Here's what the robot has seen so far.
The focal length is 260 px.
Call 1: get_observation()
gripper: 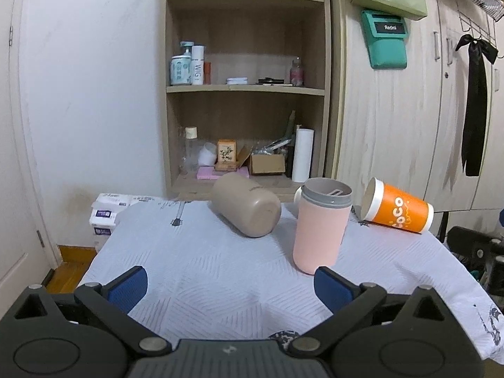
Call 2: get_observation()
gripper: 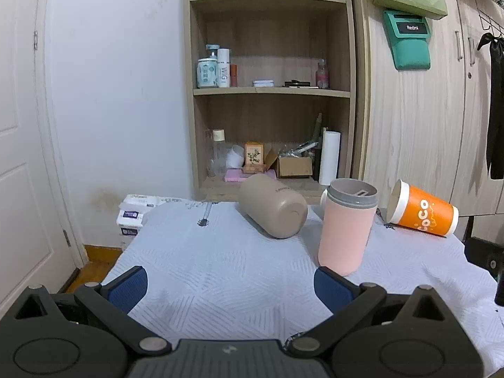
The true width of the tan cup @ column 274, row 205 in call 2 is 7 cm.
